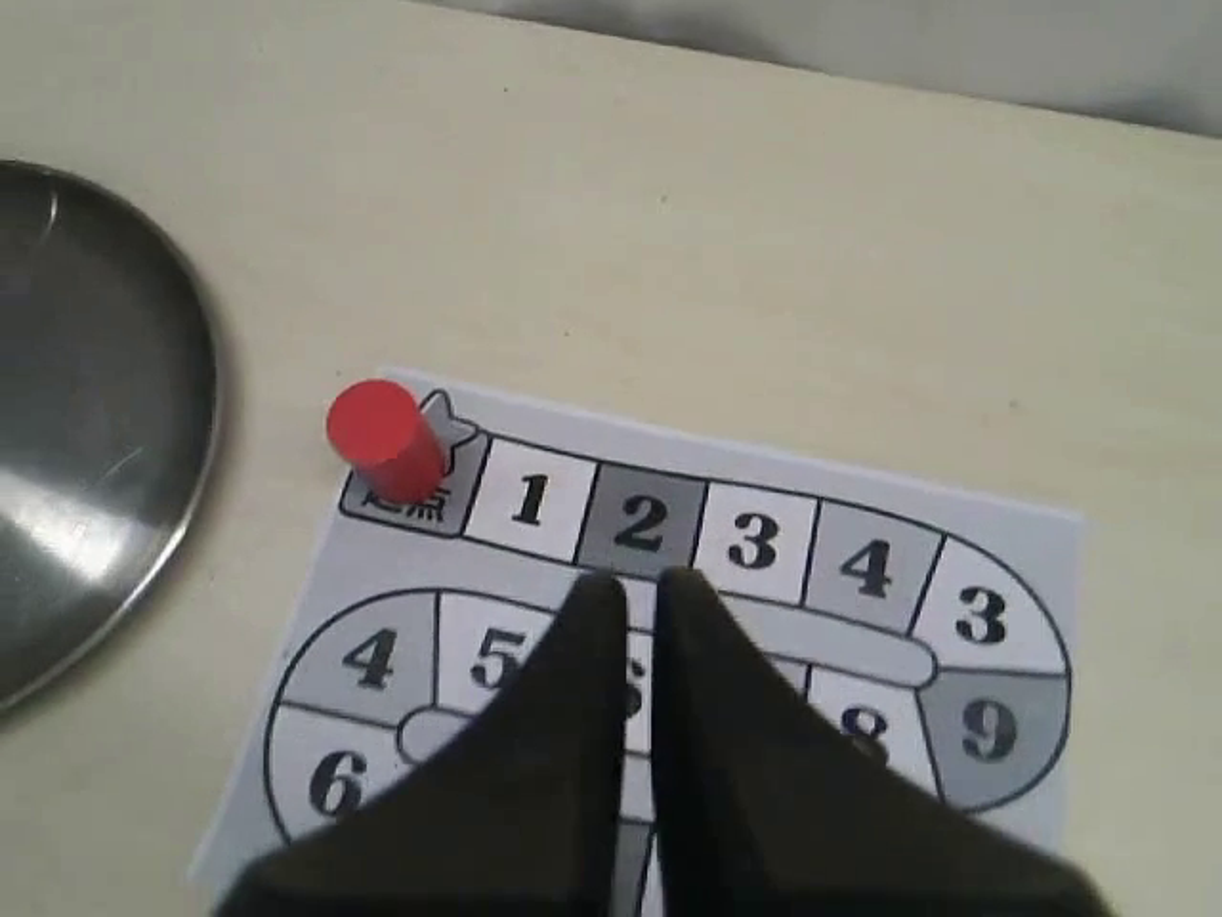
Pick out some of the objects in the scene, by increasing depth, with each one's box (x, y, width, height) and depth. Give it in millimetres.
red cylinder: [327, 378, 116, 126]; 341 mm
dark metal pan: [0, 162, 220, 549]; 403 mm

